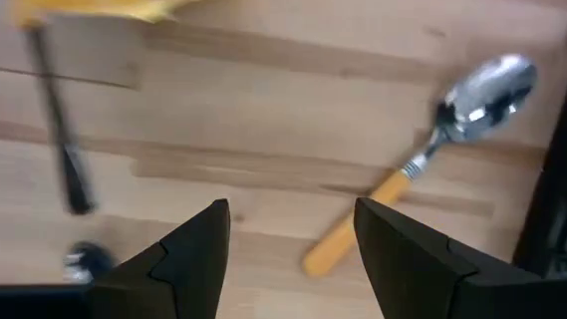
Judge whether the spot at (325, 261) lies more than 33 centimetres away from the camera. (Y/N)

N.

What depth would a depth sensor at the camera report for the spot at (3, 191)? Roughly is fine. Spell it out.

Twenty-one centimetres.

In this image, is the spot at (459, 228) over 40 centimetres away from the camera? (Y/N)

N.

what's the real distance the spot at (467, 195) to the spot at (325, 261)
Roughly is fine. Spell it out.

Eleven centimetres.

